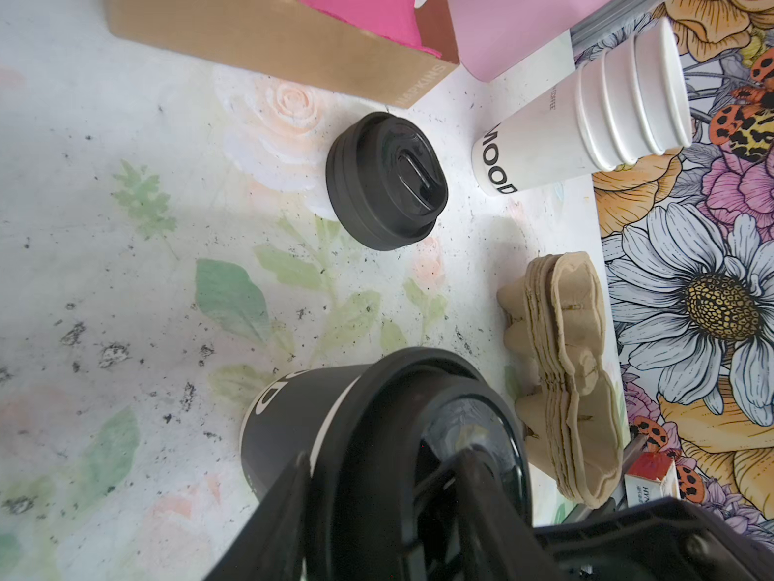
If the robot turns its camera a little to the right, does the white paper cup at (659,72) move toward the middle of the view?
yes
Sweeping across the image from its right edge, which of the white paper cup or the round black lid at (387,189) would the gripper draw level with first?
the white paper cup
